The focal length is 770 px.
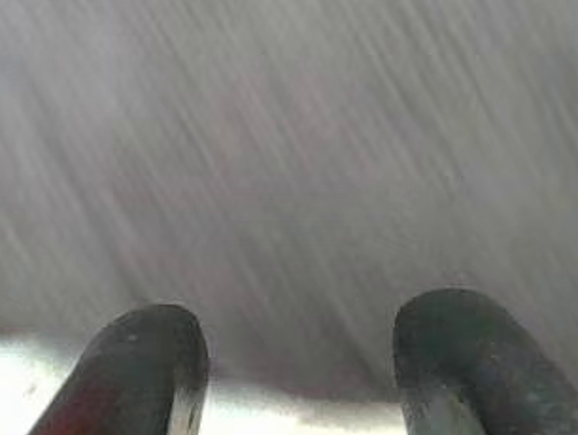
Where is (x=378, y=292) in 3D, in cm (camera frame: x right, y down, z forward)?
(1.4, 1.2, 12.0)

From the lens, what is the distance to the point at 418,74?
0.367 feet

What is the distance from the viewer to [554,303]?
0.116 meters

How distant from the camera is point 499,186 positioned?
0.113 meters

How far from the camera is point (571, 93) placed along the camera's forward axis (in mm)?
110

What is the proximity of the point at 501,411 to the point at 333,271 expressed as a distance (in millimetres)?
53

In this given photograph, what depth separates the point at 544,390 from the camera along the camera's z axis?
0.073 metres

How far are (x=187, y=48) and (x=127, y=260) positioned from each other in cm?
3.7

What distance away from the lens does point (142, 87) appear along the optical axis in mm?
121

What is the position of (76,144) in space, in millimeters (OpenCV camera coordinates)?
(-35, -12, 126)

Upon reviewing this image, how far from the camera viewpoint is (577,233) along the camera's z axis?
113mm

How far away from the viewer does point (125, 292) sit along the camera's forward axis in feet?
0.432

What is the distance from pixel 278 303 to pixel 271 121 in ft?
0.097

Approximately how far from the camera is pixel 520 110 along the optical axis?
0.111 meters

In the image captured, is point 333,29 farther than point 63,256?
No

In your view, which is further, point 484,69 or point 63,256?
point 63,256

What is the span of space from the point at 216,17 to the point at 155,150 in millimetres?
23

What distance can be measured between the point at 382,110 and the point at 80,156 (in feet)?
0.164

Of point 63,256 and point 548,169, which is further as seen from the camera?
point 63,256

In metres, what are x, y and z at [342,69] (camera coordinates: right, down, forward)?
(0.008, -0.021, 0.114)

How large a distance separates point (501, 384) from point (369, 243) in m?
0.047
